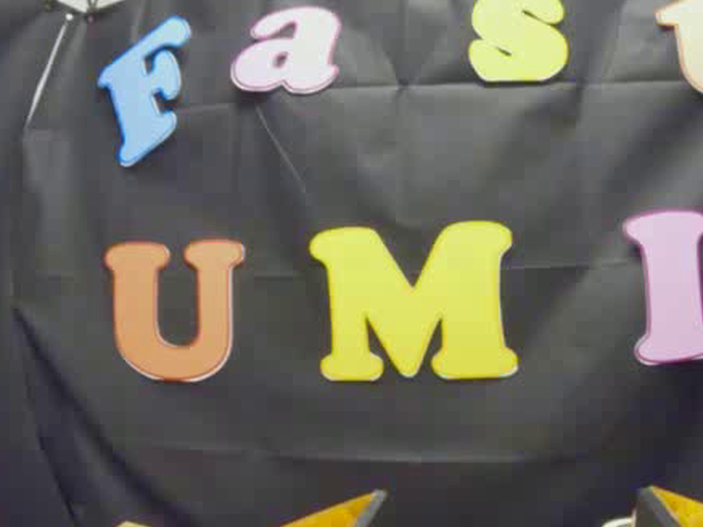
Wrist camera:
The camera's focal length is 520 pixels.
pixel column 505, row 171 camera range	85.9 cm
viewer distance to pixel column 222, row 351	94.9 cm
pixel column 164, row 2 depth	111.5 cm
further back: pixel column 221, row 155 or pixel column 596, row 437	Pixel column 221, row 155
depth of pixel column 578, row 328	79.9 cm
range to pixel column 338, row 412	89.1 cm
